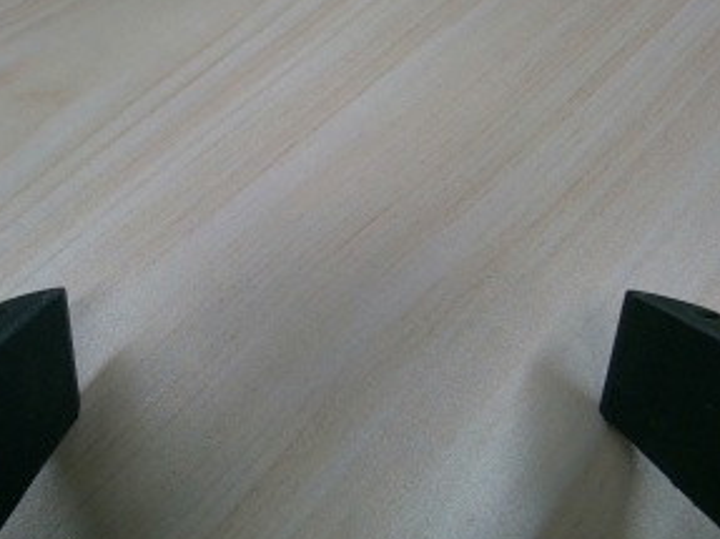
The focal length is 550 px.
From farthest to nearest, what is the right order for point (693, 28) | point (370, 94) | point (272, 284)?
point (693, 28) → point (370, 94) → point (272, 284)

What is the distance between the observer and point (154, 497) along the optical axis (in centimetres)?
8.8

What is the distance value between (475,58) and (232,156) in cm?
6.8

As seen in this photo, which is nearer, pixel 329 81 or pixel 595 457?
pixel 595 457

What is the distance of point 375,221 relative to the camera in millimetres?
117

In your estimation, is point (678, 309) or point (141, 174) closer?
point (678, 309)

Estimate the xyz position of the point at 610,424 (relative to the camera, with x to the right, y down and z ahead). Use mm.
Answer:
(44, 28, 103)

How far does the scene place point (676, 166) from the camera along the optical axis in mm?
133

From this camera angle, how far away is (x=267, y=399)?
0.10 meters

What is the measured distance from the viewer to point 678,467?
0.08 m

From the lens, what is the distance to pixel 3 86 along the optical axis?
0.401 feet

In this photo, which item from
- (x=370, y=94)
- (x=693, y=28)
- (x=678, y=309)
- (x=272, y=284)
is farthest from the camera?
(x=693, y=28)

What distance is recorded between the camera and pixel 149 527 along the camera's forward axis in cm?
8.5

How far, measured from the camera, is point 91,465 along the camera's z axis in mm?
88

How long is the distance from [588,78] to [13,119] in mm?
140

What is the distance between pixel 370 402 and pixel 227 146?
65 mm

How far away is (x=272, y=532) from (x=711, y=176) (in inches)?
4.76

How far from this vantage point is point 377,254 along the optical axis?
114 millimetres

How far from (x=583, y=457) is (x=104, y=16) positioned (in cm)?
15.0

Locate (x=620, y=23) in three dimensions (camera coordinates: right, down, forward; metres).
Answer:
(0.068, -0.065, 0.153)

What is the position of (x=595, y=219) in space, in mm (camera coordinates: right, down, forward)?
(50, -11, 124)

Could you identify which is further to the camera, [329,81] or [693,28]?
[693,28]

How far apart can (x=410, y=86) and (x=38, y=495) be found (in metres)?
0.12
